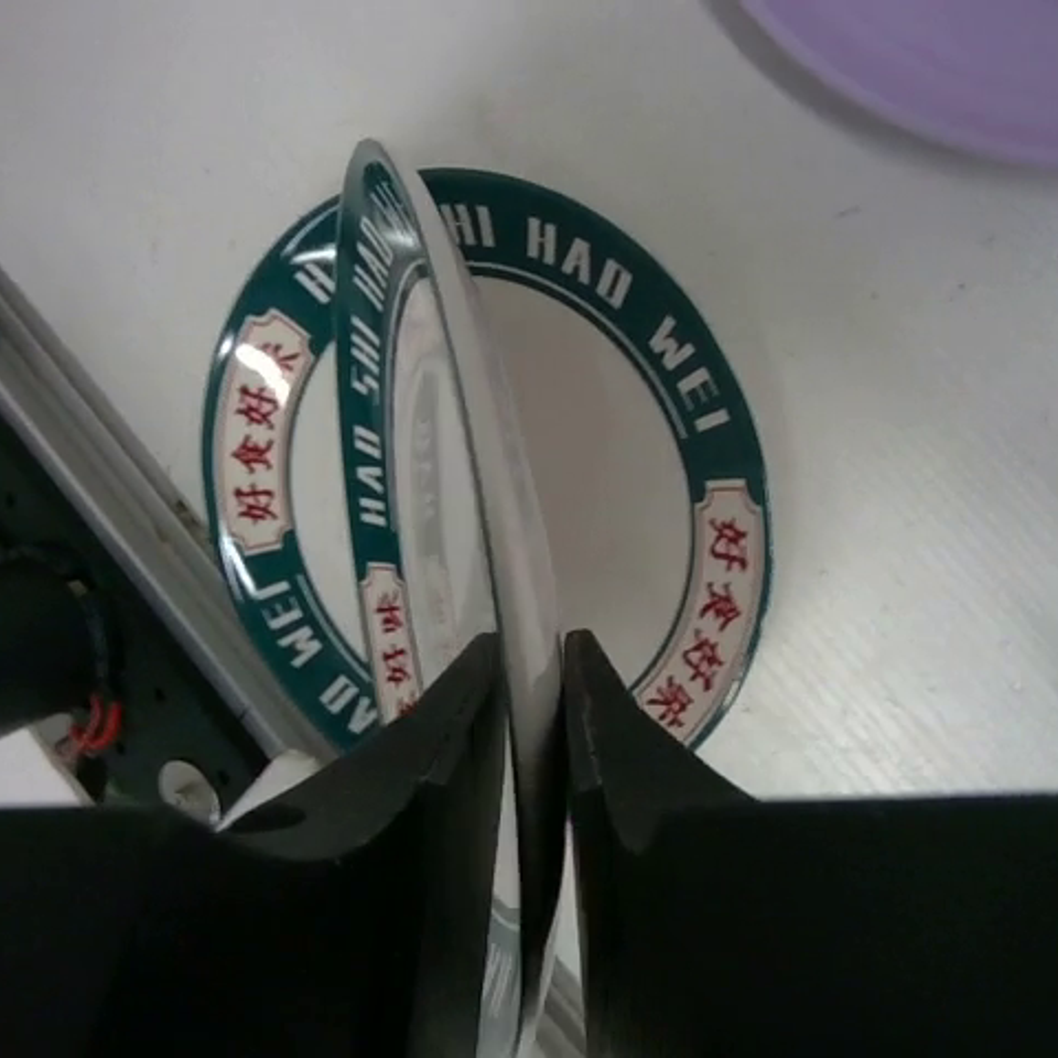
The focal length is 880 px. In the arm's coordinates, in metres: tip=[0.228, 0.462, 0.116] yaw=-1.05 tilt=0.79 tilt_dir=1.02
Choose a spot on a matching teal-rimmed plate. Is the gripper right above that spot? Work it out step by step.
Matching teal-rimmed plate: at (706, 472)
Where the gripper would land: (683, 556)
Gap right in the picture: about 0.008 m
Gap up in the picture: about 0.022 m
Picture right, in the arm's axes = (cos(yaw), sin(yaw)) = (cos(-1.05), sin(-1.05)) = (0.498, -0.867)
Picture up, in the arm's axes = (-sin(yaw), cos(yaw)) = (0.867, 0.498)
Move = gap right * picture right + gap up * picture up = 0.008 * (0.498, -0.867) + 0.022 * (0.867, 0.498) = (0.023, 0.004) m
Goal = tip + move = (0.228, 0.462) + (0.023, 0.004) = (0.251, 0.466) m
Distance to move = sqrt(0.023^2 + 0.004^2) = 0.023 m
Lined up (within 0.02 m)? 0.023 >= 0.02, so no
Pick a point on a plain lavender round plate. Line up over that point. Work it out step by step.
Plain lavender round plate: at (1048, 76)
Where the gripper would land: (683, 556)
Gap right in the picture: about 0.072 m
Gap up in the picture: about 0.099 m
Picture right, in the arm's axes = (cos(yaw), sin(yaw)) = (cos(-1.05), sin(-1.05)) = (0.498, -0.867)
Picture up, in the arm's axes = (-sin(yaw), cos(yaw)) = (0.867, 0.498)
Move = gap right * picture right + gap up * picture up = 0.072 * (0.498, -0.867) + 0.099 * (0.867, 0.498) = (0.122, -0.013) m
Goal = tip + move = (0.228, 0.462) + (0.122, -0.013) = (0.350, 0.449) m
Distance to move = sqrt(0.122^2 + (-0.013)^2) = 0.123 m
Lined up to begin with (within 0.02 m)? 0.123 >= 0.02, so no
